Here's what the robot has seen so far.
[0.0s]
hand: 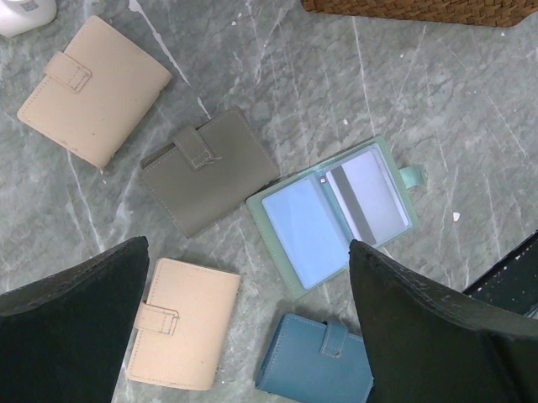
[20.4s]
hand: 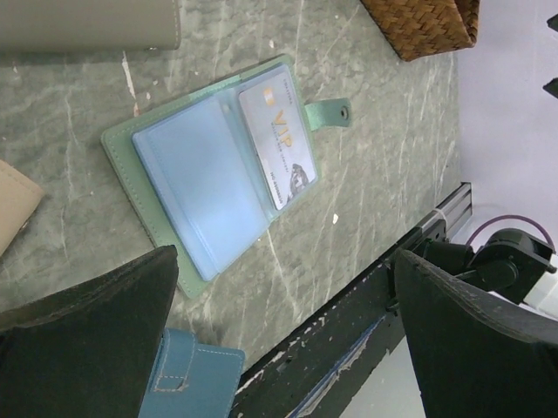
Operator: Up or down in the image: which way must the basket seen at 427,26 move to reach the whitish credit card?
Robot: down
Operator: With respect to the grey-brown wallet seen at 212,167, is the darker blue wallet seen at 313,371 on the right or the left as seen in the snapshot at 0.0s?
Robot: right
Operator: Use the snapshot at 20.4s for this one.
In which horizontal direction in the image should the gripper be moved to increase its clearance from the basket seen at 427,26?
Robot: left
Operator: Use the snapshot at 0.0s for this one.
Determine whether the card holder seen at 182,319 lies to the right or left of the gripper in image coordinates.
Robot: left
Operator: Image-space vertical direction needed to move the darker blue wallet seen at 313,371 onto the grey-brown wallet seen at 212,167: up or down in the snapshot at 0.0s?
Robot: up
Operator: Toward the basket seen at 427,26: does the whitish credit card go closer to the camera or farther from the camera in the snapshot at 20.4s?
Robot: farther
